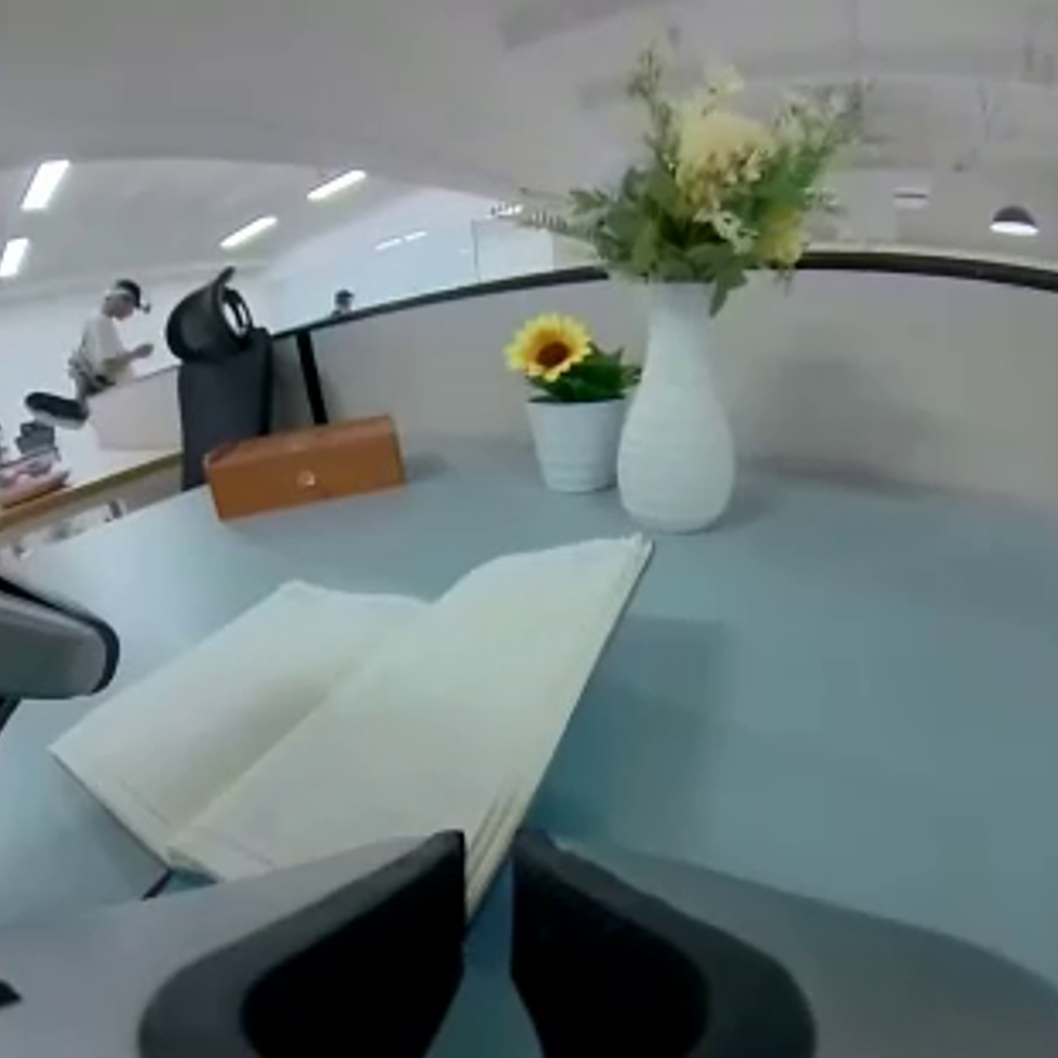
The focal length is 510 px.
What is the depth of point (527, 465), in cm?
66.1
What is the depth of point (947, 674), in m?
0.23
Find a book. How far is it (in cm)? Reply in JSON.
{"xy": [267, 708], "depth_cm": 24.8}
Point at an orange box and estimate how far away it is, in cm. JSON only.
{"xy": [288, 469], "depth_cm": 59.5}
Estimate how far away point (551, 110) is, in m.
3.52
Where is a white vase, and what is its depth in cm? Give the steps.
Location: (677, 445)
Edge pixels: (629, 407), (721, 407)
Apparent size = 721 - 629 = 92 px
Real size ≈ 7.5 cm
Depth = focal length × real size / apparent size = 510 × 7.5 / 92 = 41.6 cm
